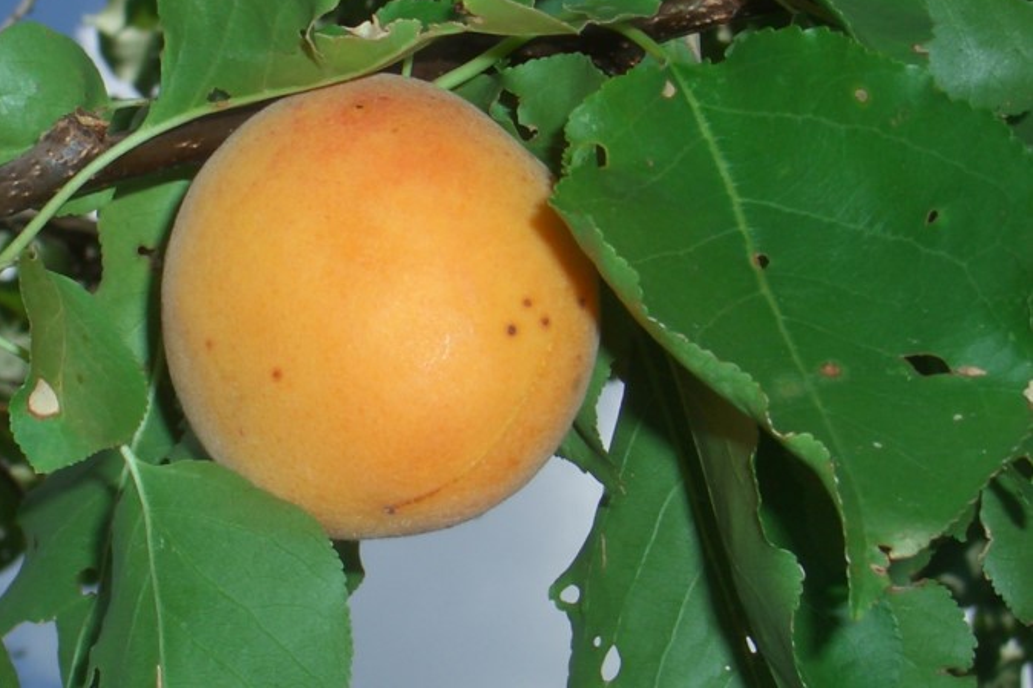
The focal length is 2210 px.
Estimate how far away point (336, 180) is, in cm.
23.8
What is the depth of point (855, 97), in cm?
23.6
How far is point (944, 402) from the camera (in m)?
0.221
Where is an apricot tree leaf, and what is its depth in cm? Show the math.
Pixel: (255, 19)
Opposite edges: (163, 16), (417, 28)
Span in pixels = sqrt((417 - 163)^2 + (28 - 16)^2) = 254 px
Real span ≈ 2.9 cm
Distance from the camera = focal length * real span / span in pixels = 2210 * 2.9 / 254 = 25.2 cm
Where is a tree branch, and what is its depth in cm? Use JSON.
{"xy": [192, 143], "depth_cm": 26.8}
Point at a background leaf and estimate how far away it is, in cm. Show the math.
Pixel: (72, 374)
Opposite edges: (34, 250), (83, 457)
Span in pixels = sqrt((83 - 34)^2 + (457 - 250)^2) = 213 px
Real span ≈ 2.4 cm
Distance from the camera = focal length * real span / span in pixels = 2210 * 2.4 / 213 = 24.9 cm
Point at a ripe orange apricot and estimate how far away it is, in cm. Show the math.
Pixel: (379, 310)
Opposite edges: (291, 98), (462, 517)
Span in pixels = sqrt((462 - 291)^2 + (517 - 98)^2) = 453 px
Real span ≈ 4.9 cm
Distance from the camera = focal length * real span / span in pixels = 2210 * 4.9 / 453 = 23.9 cm
